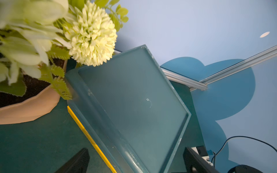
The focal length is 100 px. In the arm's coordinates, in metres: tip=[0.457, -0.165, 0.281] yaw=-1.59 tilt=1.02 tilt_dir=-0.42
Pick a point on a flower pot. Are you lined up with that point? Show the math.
Flower pot: pixel (37, 103)
Going straight down, the gripper lands at: (117, 140)
Offset right in the picture ≈ -0.114 m
Offset up in the picture ≈ 0.051 m
Picture right, in the arm's axes = (cos(yaw), sin(yaw)) = (cos(-1.59), sin(-1.59)) = (-0.019, -1.000)
Picture up, in the arm's axes = (-sin(yaw), cos(yaw)) = (1.000, -0.019)
Move = offset right · picture right + offset up · picture up = -0.114 · (-0.019, -1.000) + 0.051 · (1.000, -0.019) = (0.053, 0.113) m
New position = tip + move = (0.457, -0.165) + (0.053, 0.113) = (0.510, -0.052) m
Length of the move = √(0.053² + 0.113²) = 0.125 m
Lined up (within 0.02 m)? 0.125 ≥ 0.02, so no
